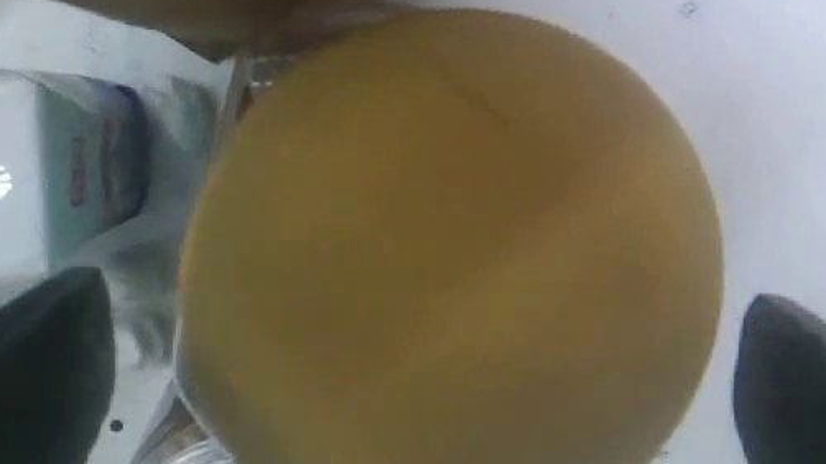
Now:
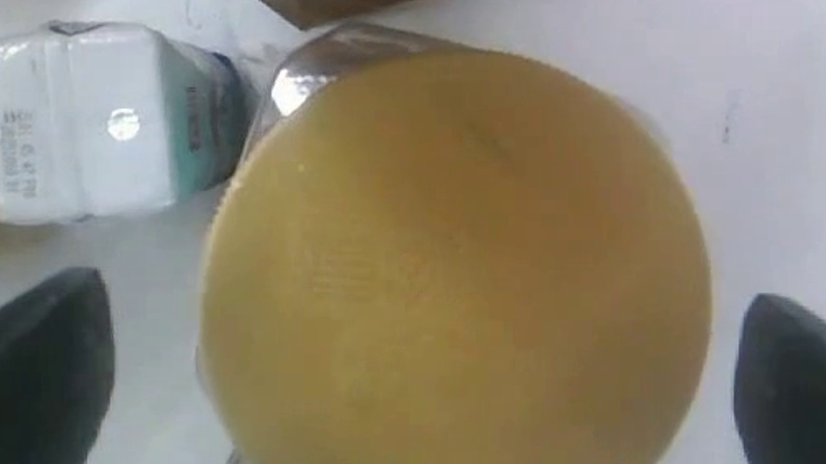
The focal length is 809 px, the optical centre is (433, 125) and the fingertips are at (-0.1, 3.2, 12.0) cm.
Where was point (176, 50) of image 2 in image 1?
[63, 96]
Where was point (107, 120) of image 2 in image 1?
out of view
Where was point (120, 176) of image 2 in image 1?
out of view
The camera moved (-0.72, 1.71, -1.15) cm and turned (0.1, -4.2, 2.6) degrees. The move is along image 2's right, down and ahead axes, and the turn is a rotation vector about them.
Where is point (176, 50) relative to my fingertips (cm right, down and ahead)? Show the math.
Same point in image 1: (63, 96)
Lens distortion: small
Without the rotation = (63, 96) rotated by (-0.1, 4.2, -2.6) degrees = (132, 113)
Parallax in y = 113 - 50 = 63 px
Pixels from centre = 113 - 125 = -12 px
Depth = (focal length * move down - pixels from centre * move ahead) / parallax = (809 * 1.71 - (-12) * (-1.15)) / 63 = (1383.39 - 13.8) / 63 = 1369.59 / 63 = 21.7 cm
Right of the camera = (x - centre x) * depth / focal length = (176 - 433) * 21.7 / 809 = -6.9 cm
Down from the camera = (y - centre y) * depth / focal length = (50 - 125) * 21.7 / 809 = -2.0 cm
Offset = (right, down, depth) - fingertips = (-6.9, -2.0, 21.7) - (-0.1, 3.2, 12.0) = (-6.8, -5.2, 9.7) cm
Between the fingers? no
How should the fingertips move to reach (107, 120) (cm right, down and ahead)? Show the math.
Same point in image 1: out of view, so can't triangulate
Depth ≈ 19.4 cm
Right of the camera = (x - centre x) * depth / focal length = (107 - 433) * 19.4 / 809 = -7.8 cm
Down from the camera = (y - centre y) * depth / focal length = (120 - 125) * 19.4 / 809 = -0.1 cm
Offset = (right, down, depth) - fingertips = (-7.8, -0.1, 19.4) - (-0.1, 3.2, 12.0) = (-7.7, -3.3, 7.4) cm
Between the fingers? no
